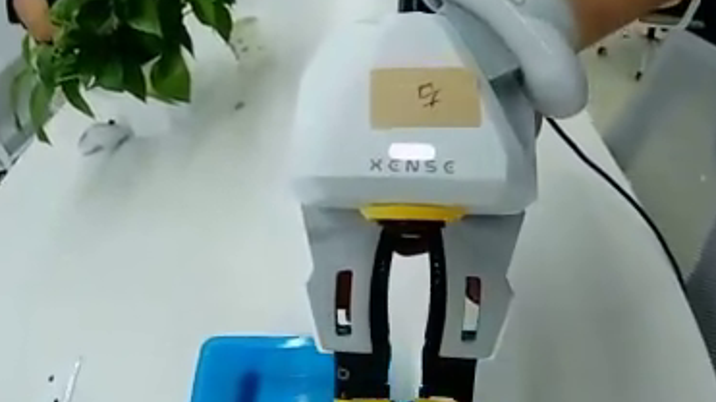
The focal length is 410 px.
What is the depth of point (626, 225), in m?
0.34
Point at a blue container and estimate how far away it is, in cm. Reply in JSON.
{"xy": [257, 383], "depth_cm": 28.0}
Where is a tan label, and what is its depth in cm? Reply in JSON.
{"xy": [412, 97], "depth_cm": 9.1}
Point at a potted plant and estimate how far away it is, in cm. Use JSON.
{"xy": [118, 16], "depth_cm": 36.0}
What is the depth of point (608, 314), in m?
0.29
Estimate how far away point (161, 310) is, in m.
0.34
